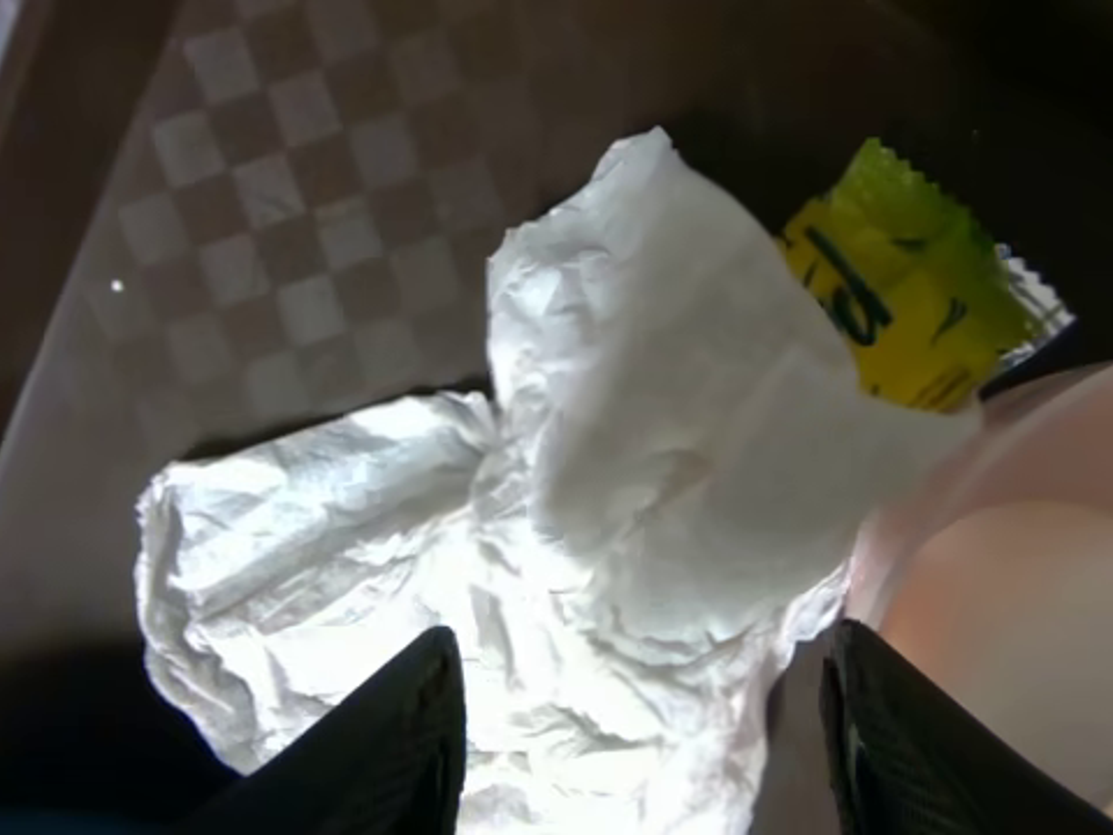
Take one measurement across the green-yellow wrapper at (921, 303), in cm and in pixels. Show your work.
Physical span ~ 4.1 cm
Opposite edges: (816, 198), (995, 377)
Span in the image = sqrt((995 - 816)**2 + (377 - 198)**2) = 253 px
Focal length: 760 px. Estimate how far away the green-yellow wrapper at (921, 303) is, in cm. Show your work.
Depth = focal length * physical span / span in the image = 760 * 4.1 / 253 = 12.3 cm
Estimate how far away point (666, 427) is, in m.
0.114
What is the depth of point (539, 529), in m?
0.122
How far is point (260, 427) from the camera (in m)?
0.156
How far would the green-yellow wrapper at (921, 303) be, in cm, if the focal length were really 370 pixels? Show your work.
Depth = focal length * physical span / span in the image = 370 * 4.1 / 253 = 6.0 cm
